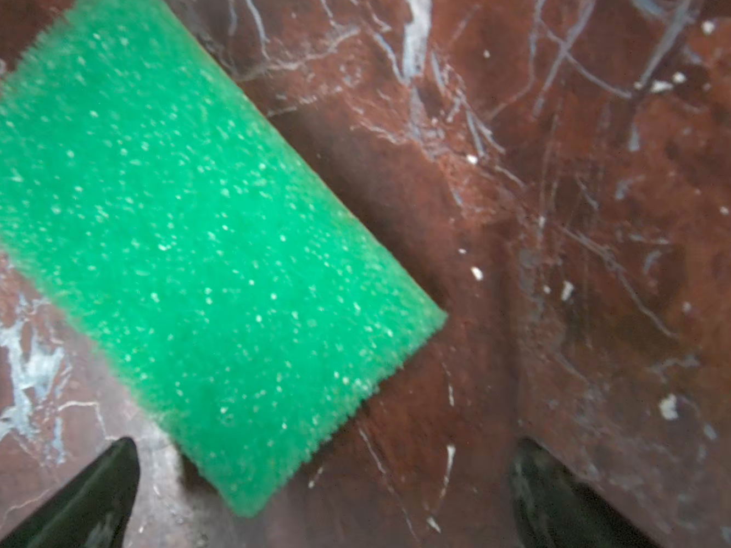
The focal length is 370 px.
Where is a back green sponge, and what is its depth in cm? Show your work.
Pixel: (141, 191)
Opposite edges: (81, 329), (287, 144)
Apparent span = √((287 - 81)² + (329 - 144)²) = 277 px
True span ≈ 6.9 cm
Depth = focal length · true span / apparent span = 370 · 6.9 / 277 = 9.2 cm
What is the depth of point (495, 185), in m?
0.107
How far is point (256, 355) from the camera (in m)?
0.094
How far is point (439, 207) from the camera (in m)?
0.108
